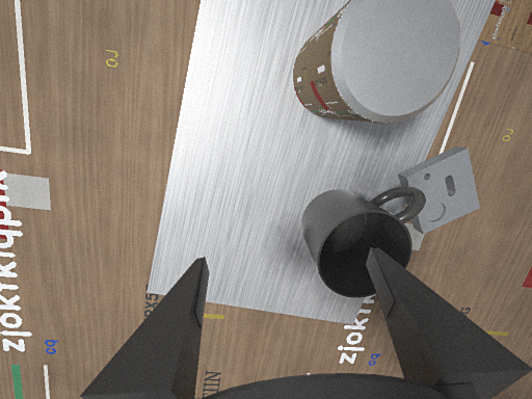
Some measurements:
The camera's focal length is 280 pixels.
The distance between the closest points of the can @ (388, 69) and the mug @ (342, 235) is 7 cm.
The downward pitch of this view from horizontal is 71 deg.
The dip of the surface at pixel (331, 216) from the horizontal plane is 87 deg.
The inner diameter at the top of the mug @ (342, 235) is 8 cm.
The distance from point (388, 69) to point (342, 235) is 19 cm.
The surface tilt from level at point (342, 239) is 0 deg.
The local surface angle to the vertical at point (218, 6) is 90 deg.
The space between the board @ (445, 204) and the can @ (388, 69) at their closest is 8 cm.
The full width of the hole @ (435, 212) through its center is 2 cm.
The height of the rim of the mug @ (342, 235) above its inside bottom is 7 cm.
